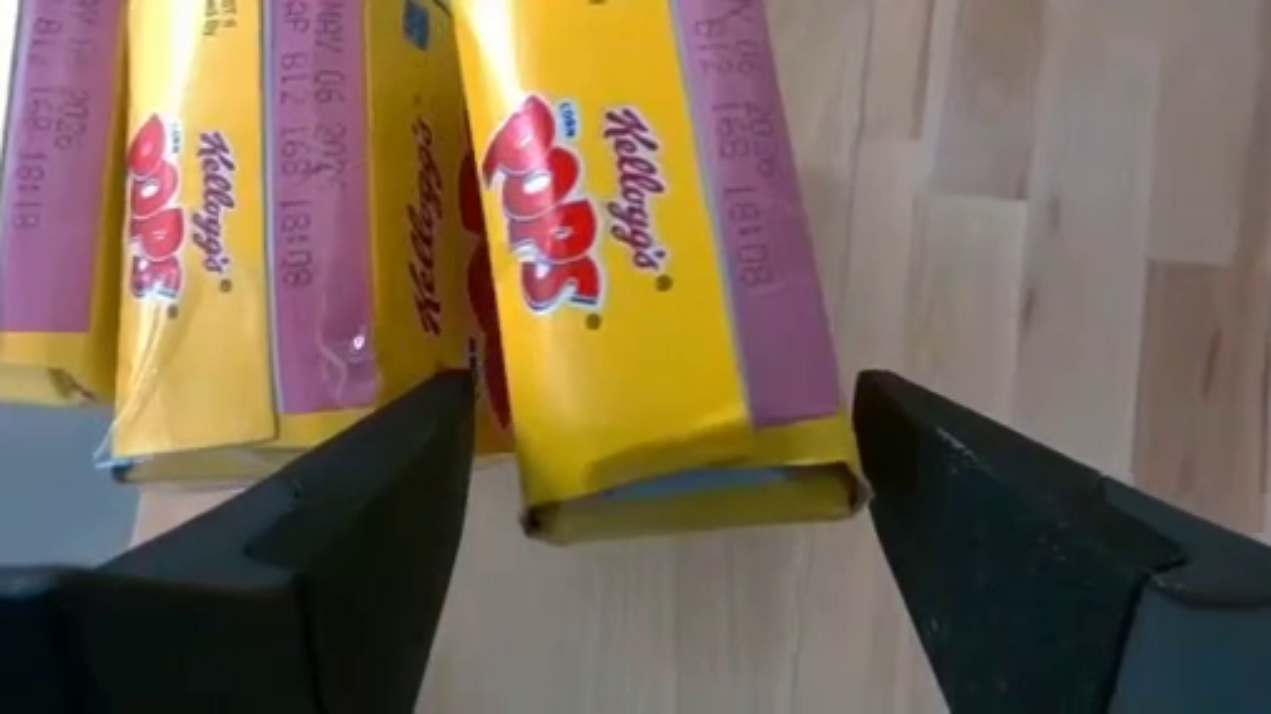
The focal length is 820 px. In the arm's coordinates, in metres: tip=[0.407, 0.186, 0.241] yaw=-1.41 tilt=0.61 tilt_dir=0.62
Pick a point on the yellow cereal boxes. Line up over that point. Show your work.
Yellow cereal boxes: pixel (634, 212)
Spot straight below the gripper: (676, 410)
Error right in the picture ≈ 0.000 m
Error up in the picture ≈ 0.023 m
Picture right, in the arm's axes = (cos(yaw), sin(yaw)) = (cos(-1.41), sin(-1.41)) = (0.160, -0.987)
Picture up, in the arm's axes = (-sin(yaw), cos(yaw)) = (0.987, 0.160)
Move = error right × picture right + error up × picture up = 0.000 × (0.160, -0.987) + 0.023 × (0.987, 0.160) = (0.023, 0.004) m
Goal = tip + move = (0.407, 0.186) + (0.023, 0.004) = (0.430, 0.190) m
Length of the move = √(0.023² + 0.004²) = 0.023 m
Lined up before moving (within 0.02 m)? 0.023 ≥ 0.02, so no
